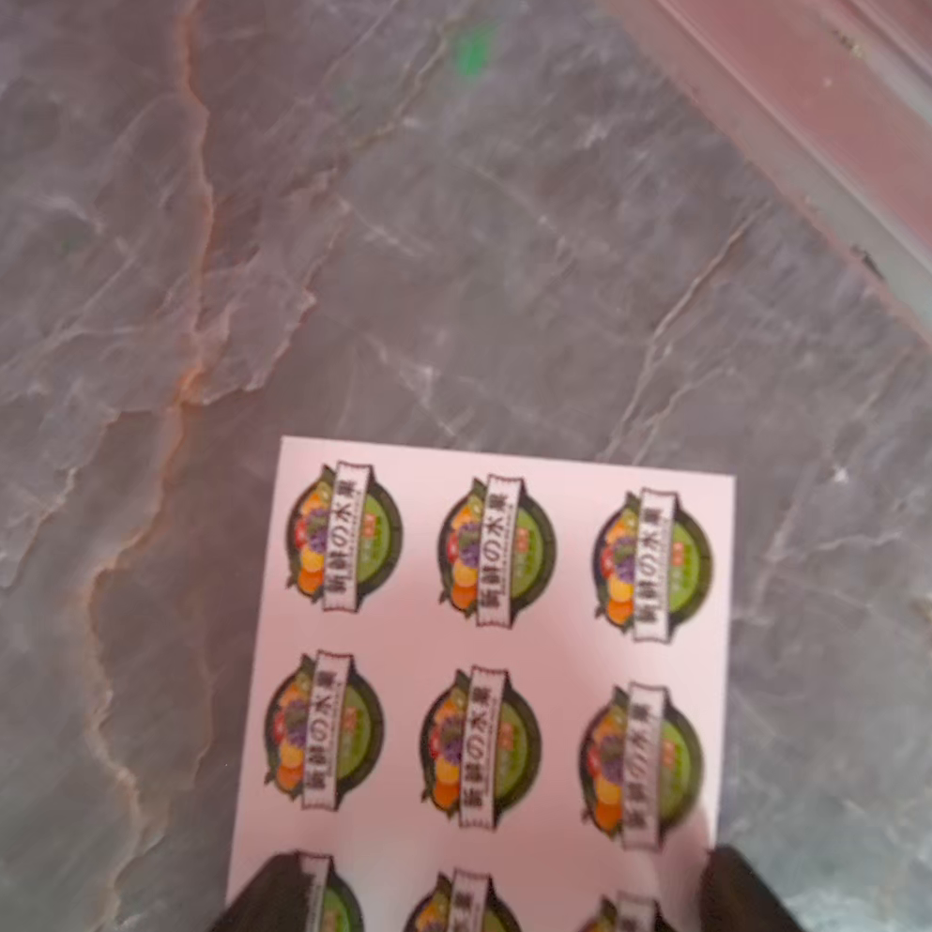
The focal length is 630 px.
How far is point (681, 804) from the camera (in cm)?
10.0
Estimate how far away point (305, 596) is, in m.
0.105
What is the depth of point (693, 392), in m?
0.107
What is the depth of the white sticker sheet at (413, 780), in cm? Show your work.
Physical span ≈ 7.7 cm
Opposite edges: (242, 772), (719, 796)
Span in the image = √((719 - 242)² + (796 - 772)²) = 478 px
Distance from the camera = focal length × physical span / span in the image = 630 × 7.7 / 478 = 10.1 cm
